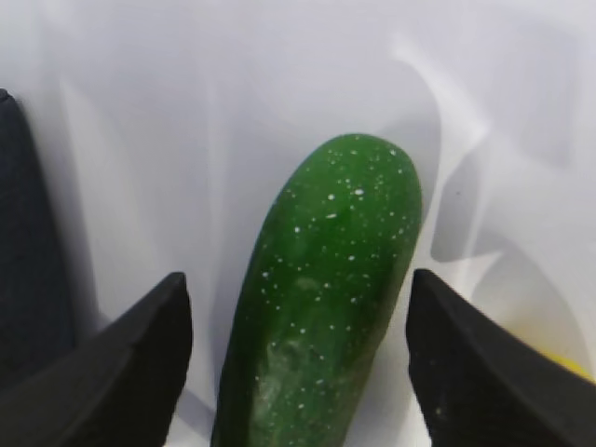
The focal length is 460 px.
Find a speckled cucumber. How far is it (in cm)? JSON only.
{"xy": [327, 307], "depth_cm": 11.6}
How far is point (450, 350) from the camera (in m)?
0.091
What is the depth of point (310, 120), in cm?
14.9
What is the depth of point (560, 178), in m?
0.119
